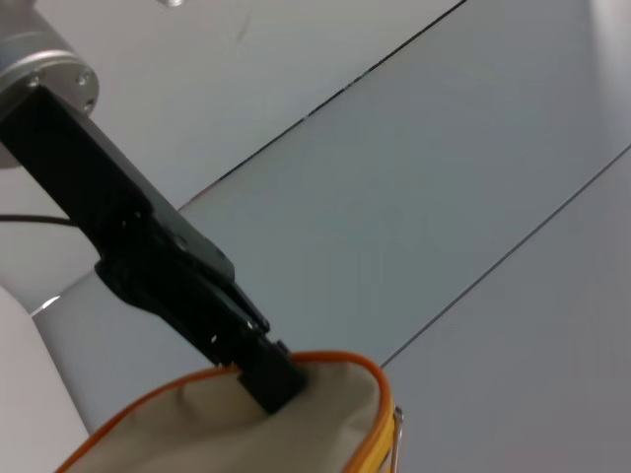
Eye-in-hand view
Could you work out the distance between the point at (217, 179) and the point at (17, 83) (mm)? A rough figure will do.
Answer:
Approximately 700 millimeters
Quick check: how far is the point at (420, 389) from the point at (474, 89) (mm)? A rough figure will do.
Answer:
Approximately 444 millimeters
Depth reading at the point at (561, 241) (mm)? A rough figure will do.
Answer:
Approximately 612 millimeters
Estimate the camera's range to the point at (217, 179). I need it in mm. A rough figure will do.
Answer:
Approximately 891 millimeters
